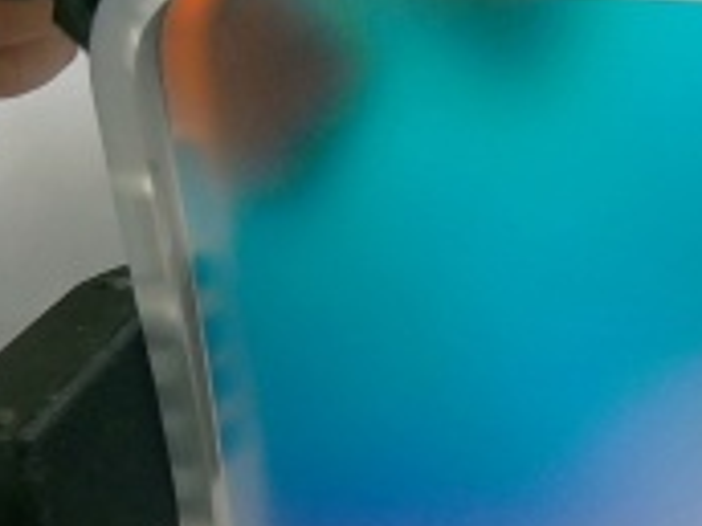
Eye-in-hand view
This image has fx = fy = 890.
The estimated depth of the frosted-rimmed case @ (540, 446) from the camera is 7.2 cm.
Along the camera's viewing axis, the point at (622, 373) is 6.7 cm out.
Measured from the camera, the point at (308, 116) is 6.3 cm away.
The point at (344, 458) appears at a camera distance of 7.7 cm.
